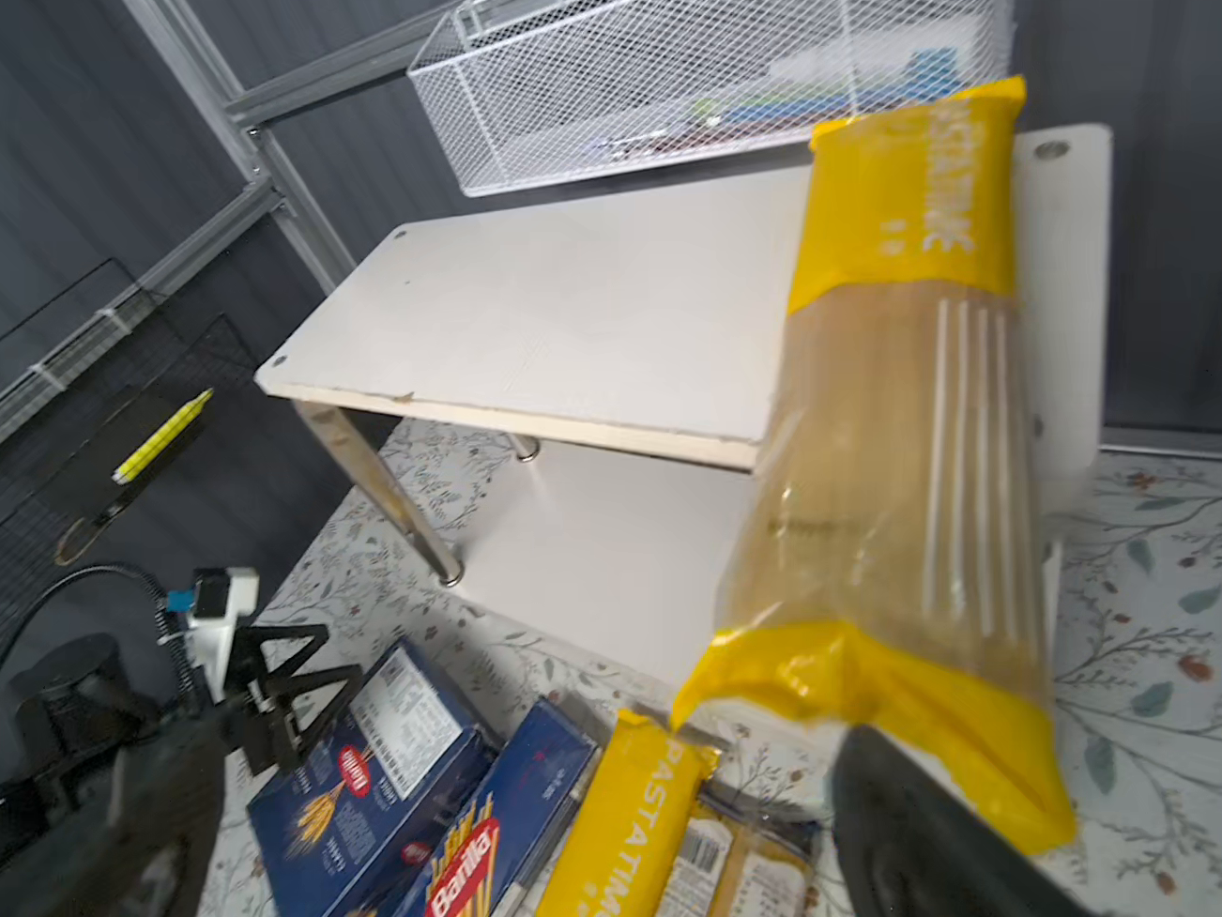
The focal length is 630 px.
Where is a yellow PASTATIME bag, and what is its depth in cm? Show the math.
Location: (606, 885)
Opposite edges: (569, 839), (667, 878)
Span in the image = √((667 - 569)² + (878 - 839)²) = 105 px
True span ≈ 7.6 cm
Distance = focal length · true span / span in the image = 630 · 7.6 / 105 = 45.6 cm
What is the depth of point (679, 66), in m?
0.399
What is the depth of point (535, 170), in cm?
50.9
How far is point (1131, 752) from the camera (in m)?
0.398
